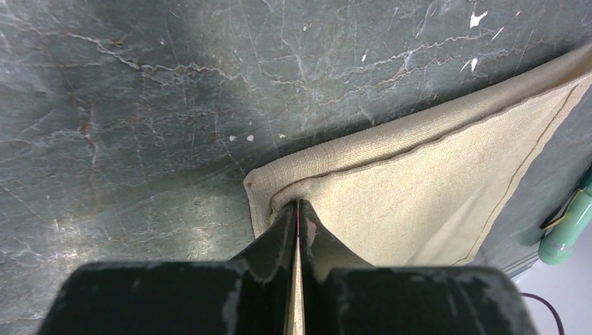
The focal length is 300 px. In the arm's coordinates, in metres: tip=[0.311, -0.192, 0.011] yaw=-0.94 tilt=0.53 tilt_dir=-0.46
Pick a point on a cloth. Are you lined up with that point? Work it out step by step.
Cloth: pixel (408, 184)
Spot straight below the gripper: (293, 201)
Error right in the picture ≈ 0.073 m
Error up in the picture ≈ -0.012 m (measured parallel to the ground, though from here the point appears above the landing spot)
Picture right, in the arm's axes = (cos(yaw), sin(yaw)) = (cos(-0.94), sin(-0.94)) = (0.590, -0.808)
Picture up, in the arm's axes = (-sin(yaw), cos(yaw)) = (0.808, 0.590)
Move = error right × picture right + error up × picture up = 0.073 × (0.590, -0.808) + (-0.012) × (0.808, 0.590) = (0.033, -0.066) m
Target = tip + move = (0.311, -0.192) + (0.033, -0.066) = (0.344, -0.258) m
Distance to move = √(0.033² + (-0.066)²) = 0.074 m
Lined up (within 0.02 m)? 0.074 ≥ 0.02, so no
